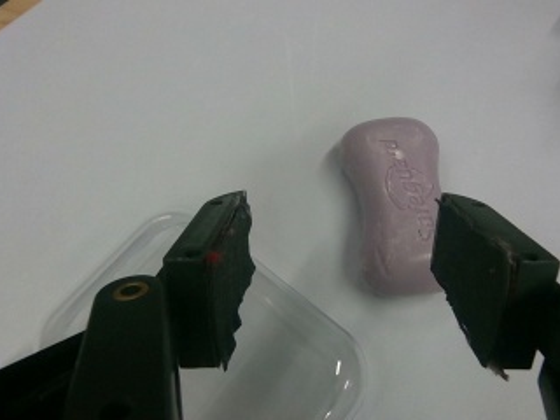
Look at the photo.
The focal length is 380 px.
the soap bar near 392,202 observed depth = 171 mm.
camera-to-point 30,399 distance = 64 mm.
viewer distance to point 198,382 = 177 mm.
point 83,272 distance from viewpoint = 205 mm.
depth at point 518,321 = 70 mm.
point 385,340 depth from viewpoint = 176 mm.
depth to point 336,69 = 244 mm.
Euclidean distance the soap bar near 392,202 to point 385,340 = 66 mm.
